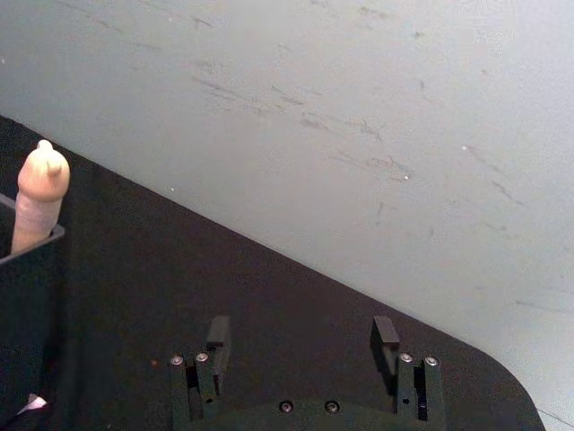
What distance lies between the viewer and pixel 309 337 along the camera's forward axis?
34.0 centimetres

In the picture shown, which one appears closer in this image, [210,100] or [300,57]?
[300,57]

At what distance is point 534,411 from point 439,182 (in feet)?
0.832

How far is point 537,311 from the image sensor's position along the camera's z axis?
0.390 metres

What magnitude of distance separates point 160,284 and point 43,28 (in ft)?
1.205

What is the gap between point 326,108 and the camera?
0.376 m

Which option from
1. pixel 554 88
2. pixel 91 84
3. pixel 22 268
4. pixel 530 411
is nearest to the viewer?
pixel 22 268

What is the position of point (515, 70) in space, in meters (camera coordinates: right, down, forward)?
(0.210, -0.132, 0.319)

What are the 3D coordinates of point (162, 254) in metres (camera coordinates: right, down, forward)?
(-0.127, 0.040, 0.365)

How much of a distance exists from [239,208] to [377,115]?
0.653ft

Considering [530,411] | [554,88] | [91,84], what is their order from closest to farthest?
1. [554,88]
2. [530,411]
3. [91,84]

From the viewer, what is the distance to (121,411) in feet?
0.756

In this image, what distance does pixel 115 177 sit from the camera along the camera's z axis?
45.9cm

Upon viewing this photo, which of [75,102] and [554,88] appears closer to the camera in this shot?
[554,88]

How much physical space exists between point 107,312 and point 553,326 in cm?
46.1

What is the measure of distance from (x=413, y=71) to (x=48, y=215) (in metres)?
0.328

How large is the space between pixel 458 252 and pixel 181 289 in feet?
0.978

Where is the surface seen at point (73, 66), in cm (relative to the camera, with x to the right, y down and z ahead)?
(-26.9, -18.9, 44.5)

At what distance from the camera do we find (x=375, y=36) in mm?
340

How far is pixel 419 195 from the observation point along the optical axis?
38.1 centimetres

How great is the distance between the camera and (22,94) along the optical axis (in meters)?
0.482

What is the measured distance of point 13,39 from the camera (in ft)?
1.493

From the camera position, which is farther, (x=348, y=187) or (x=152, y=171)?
(x=152, y=171)
